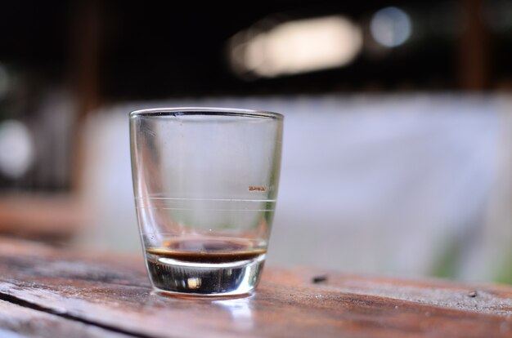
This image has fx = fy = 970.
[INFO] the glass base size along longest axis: 39 millimeters
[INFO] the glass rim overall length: 53 millimeters
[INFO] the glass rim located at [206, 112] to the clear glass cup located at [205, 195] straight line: 29 millimeters
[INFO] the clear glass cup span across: 50 millimeters
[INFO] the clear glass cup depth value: 339 millimeters
